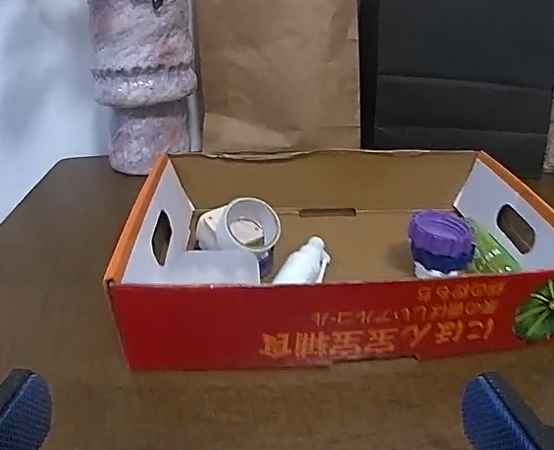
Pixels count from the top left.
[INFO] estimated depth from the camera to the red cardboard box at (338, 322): 0.281 m
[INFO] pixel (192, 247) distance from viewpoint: 0.433 m
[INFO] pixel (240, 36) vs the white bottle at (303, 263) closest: the white bottle at (303, 263)
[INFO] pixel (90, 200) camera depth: 0.532 m
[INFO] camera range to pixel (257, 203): 0.395 m
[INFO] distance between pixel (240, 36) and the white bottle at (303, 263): 0.345 m
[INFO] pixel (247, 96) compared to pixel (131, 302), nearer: pixel (131, 302)
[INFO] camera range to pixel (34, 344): 0.314 m
